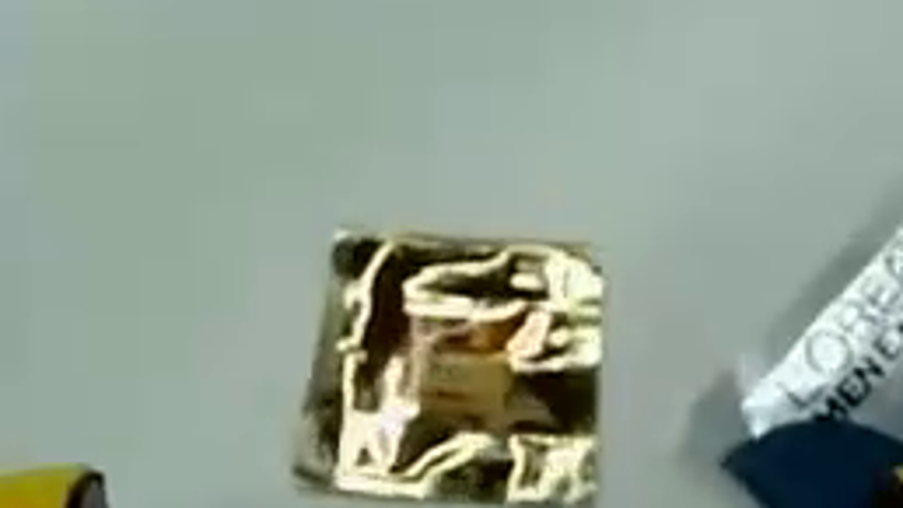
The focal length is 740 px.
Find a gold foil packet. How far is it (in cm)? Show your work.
Position in the image: (460, 348)
Edges: (318, 362), (601, 377)
Span in the image = √((601 - 318)² + (377 - 362)²) = 283 px
Physical span ≈ 6.4 cm
Distance from the camera = focal length × physical span / span in the image = 740 × 6.4 / 283 = 16.7 cm
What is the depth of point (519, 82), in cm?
21.0
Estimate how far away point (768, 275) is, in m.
0.178
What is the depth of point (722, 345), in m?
0.167
